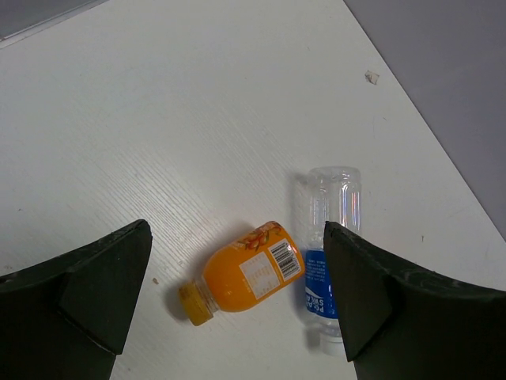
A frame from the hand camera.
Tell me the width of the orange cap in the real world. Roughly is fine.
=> 19 mm.
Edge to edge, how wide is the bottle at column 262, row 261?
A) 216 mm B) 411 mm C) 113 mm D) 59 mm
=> D) 59 mm
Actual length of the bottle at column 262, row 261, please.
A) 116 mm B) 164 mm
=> A) 116 mm
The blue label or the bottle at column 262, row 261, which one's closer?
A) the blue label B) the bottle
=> B) the bottle
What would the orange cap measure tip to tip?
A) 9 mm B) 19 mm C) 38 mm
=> C) 38 mm
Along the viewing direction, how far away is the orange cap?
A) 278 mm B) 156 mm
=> A) 278 mm
